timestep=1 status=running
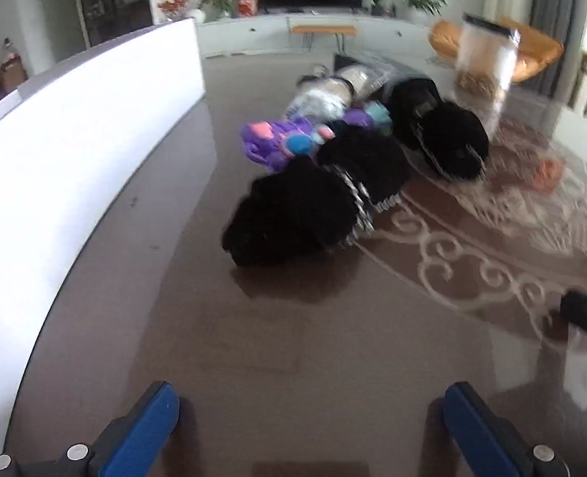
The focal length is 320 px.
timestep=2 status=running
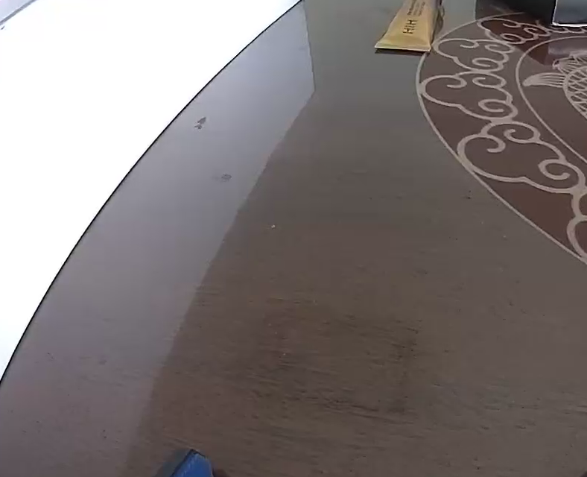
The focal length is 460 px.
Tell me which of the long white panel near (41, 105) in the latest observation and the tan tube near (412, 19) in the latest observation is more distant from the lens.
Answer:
tan tube
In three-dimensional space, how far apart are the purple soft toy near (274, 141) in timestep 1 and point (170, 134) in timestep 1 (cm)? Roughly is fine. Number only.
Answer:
15
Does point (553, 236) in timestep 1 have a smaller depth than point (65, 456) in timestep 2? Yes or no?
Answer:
no
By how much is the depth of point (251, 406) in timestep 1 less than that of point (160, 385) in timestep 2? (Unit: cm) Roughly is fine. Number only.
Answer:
3
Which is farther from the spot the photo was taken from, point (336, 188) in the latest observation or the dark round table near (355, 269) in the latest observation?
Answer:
point (336, 188) in the latest observation
